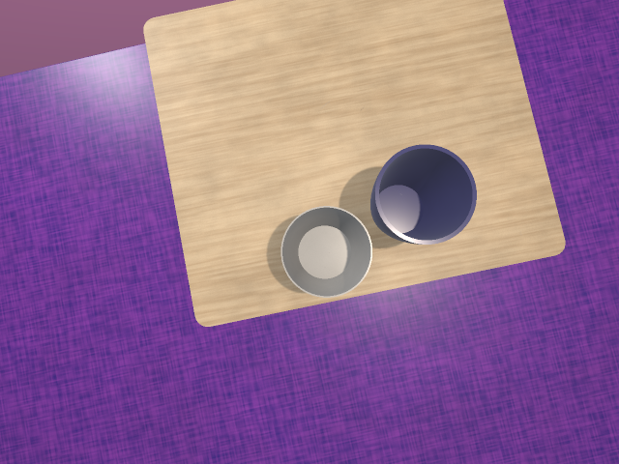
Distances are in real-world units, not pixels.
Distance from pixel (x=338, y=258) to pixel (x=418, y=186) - 9.8 centimetres
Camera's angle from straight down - 4°
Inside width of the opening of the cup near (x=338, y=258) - 6.8 centimetres
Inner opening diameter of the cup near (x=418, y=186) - 6.6 centimetres
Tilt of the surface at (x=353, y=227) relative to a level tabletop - 81°
